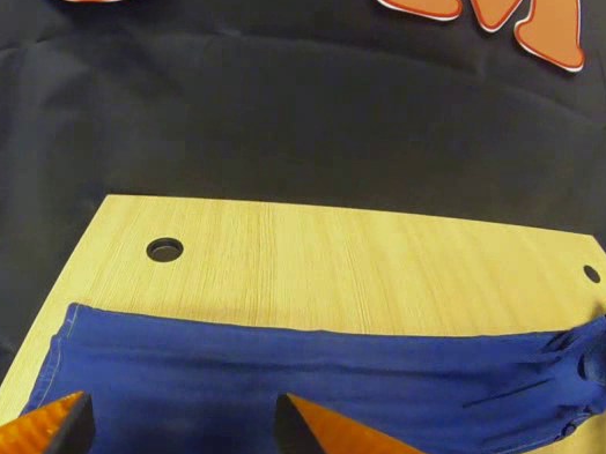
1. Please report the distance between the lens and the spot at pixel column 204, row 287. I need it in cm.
47.8 cm
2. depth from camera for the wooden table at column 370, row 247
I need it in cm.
62.8 cm
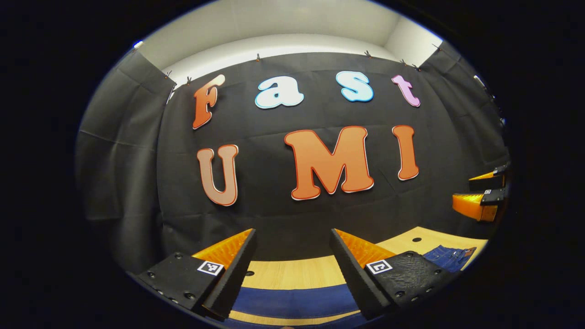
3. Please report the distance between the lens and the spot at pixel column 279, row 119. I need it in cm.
65.6 cm
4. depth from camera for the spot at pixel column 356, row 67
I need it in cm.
66.9 cm
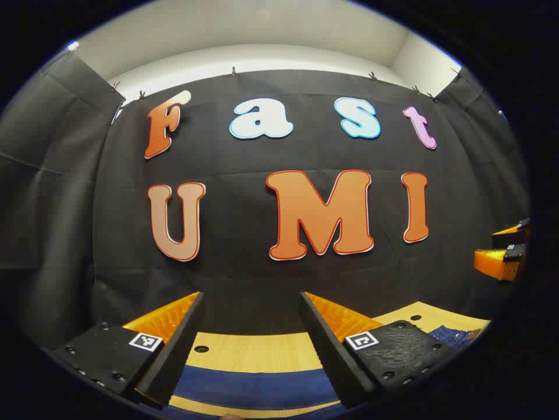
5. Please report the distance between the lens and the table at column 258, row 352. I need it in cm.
52.7 cm
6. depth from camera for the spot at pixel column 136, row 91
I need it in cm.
64.6 cm
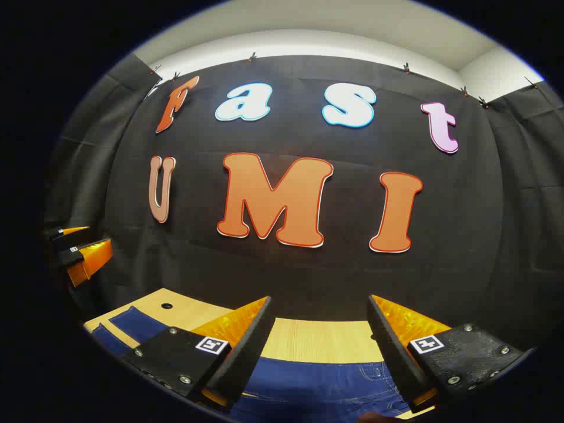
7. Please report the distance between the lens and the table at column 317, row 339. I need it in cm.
50.3 cm
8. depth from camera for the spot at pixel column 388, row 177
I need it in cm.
48.4 cm
